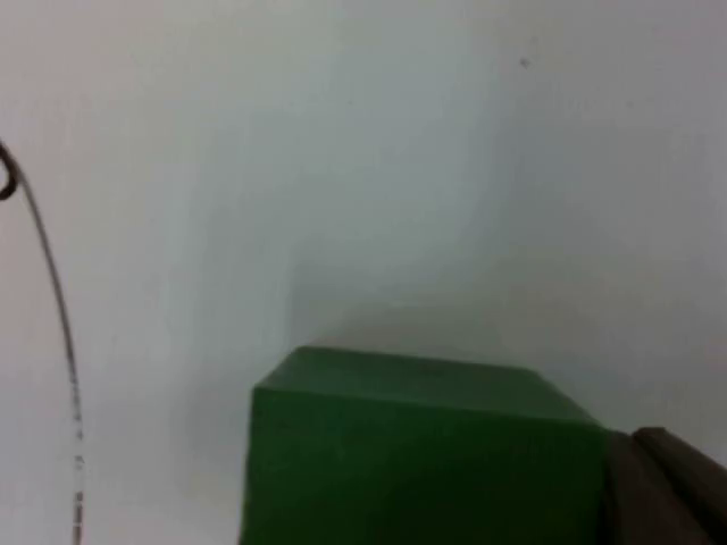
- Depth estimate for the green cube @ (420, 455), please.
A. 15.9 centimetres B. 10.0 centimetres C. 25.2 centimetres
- B
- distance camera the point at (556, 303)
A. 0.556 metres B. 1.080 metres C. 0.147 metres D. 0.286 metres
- C
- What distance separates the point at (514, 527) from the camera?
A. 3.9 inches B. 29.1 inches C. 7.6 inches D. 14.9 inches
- A
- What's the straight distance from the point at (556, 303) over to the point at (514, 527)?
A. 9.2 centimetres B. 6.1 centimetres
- B
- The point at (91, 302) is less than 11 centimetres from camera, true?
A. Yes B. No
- B
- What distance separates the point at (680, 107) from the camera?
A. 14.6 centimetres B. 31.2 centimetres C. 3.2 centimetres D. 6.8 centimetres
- A
